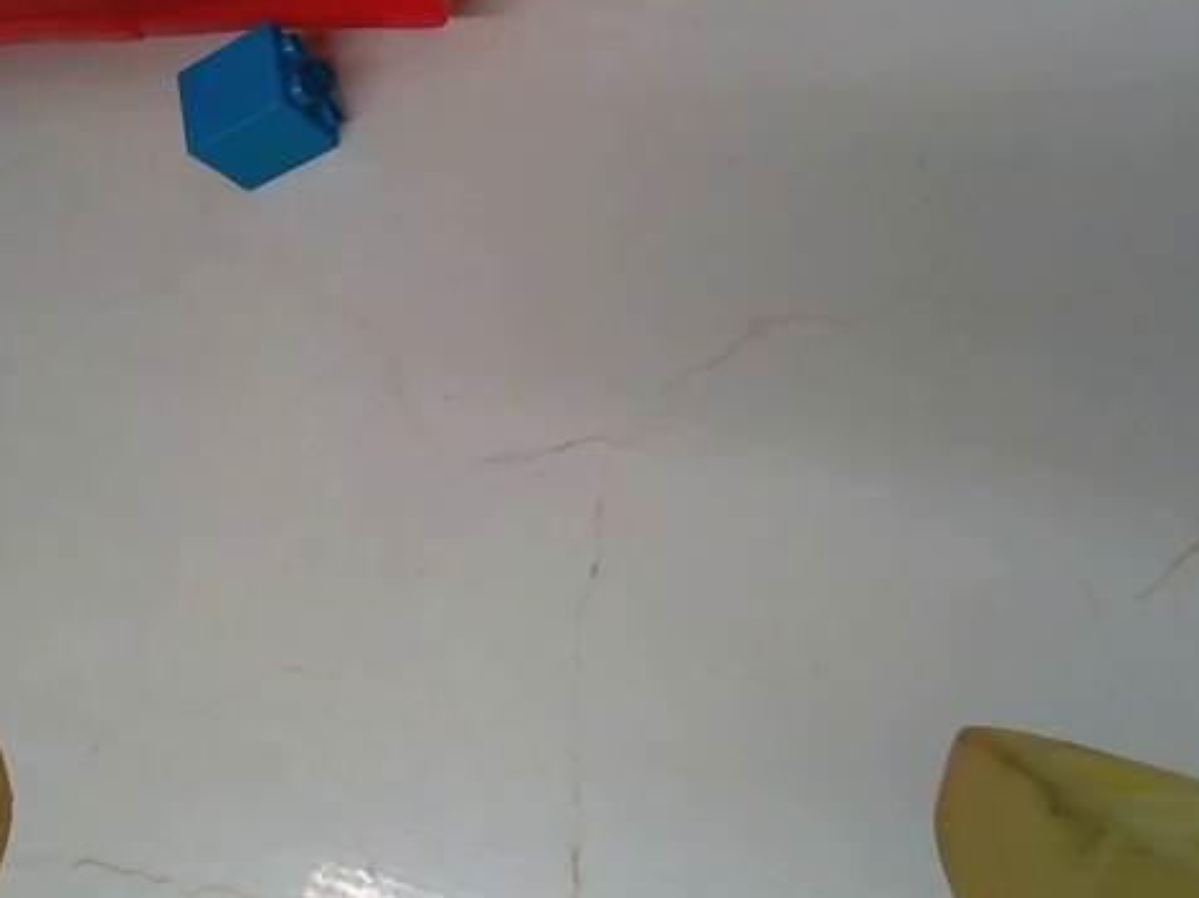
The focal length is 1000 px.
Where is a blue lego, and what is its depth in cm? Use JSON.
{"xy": [264, 112], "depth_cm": 30.6}
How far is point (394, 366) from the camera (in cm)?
30.4
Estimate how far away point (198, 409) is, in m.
0.335
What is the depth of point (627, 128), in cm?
28.4
